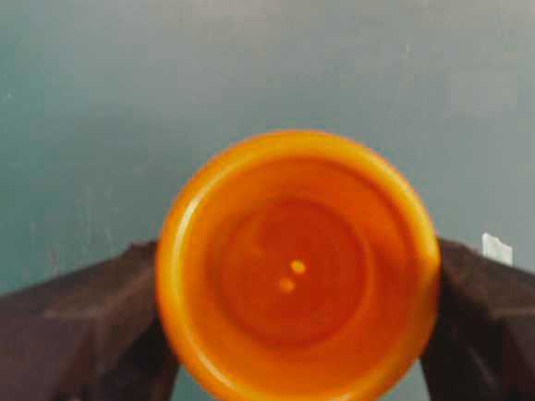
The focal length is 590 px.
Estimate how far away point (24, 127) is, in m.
0.246
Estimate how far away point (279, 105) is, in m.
0.245
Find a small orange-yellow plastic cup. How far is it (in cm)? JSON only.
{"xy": [243, 253], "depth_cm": 15.5}
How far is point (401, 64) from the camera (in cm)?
24.6
